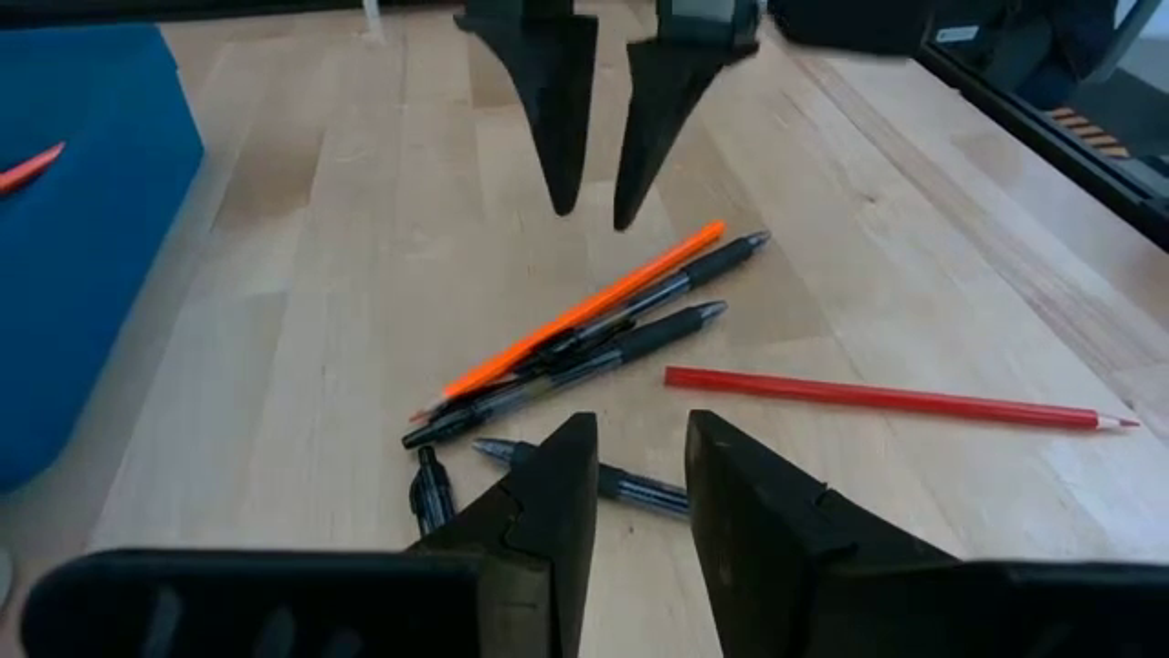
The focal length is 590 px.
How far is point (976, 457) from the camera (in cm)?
21.0
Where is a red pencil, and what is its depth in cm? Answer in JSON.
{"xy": [687, 377], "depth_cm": 23.2}
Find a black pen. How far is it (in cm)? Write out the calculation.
Location: (663, 331)
Opposite edges: (402, 443), (725, 305)
Apparent size = sqrt((725 - 402)**2 + (443 - 305)**2) = 351 px
Physical size ~ 14.2 cm
Distance = focal length * physical size / apparent size = 590 * 14.2 / 351 = 23.9 cm
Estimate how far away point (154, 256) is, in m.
0.28
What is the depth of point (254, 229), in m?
0.30
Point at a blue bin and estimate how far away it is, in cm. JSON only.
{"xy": [106, 127], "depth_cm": 24.7}
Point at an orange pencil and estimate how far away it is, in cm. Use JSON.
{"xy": [494, 368], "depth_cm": 23.3}
